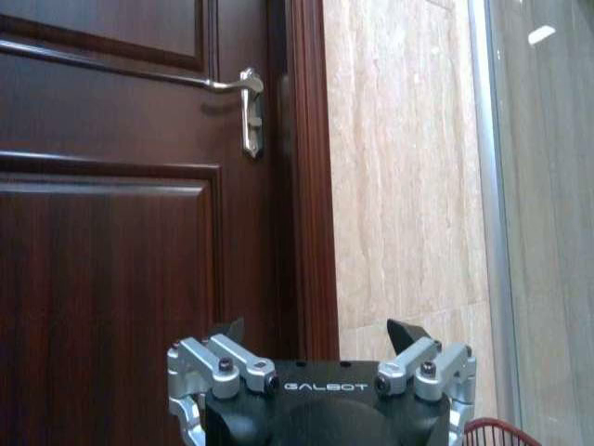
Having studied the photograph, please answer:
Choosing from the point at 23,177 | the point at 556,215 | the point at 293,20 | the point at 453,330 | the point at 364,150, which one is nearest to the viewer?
the point at 23,177

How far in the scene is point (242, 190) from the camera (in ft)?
2.101

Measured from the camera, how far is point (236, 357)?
0.485 feet

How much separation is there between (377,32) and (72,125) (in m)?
0.636

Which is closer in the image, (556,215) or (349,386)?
(349,386)

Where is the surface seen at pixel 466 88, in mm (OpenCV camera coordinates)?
(457, -283, 828)

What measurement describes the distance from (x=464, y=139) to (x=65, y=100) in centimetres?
89.4

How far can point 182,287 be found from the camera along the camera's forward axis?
1.910 feet

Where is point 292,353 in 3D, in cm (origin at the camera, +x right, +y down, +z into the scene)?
(-1.5, 18.4, 58.4)

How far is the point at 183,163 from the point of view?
59.5cm

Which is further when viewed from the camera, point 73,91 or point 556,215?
point 556,215

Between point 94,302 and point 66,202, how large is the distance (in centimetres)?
13.6

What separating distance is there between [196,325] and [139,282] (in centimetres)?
11.9

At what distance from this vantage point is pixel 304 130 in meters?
0.586

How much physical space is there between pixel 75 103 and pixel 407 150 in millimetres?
676

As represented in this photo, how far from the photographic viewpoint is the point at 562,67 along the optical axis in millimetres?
1085

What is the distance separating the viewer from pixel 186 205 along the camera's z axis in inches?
23.34

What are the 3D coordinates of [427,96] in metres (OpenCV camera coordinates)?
(0.319, -0.245, 0.759)

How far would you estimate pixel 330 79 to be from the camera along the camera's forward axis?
638 millimetres

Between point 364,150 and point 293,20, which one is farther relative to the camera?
point 364,150

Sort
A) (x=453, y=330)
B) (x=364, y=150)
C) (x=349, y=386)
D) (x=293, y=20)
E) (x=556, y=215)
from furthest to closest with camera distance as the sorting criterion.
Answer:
(x=556, y=215) > (x=453, y=330) > (x=364, y=150) > (x=293, y=20) > (x=349, y=386)

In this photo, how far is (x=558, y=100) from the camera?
104.9 cm

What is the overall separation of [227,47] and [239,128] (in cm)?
13.4
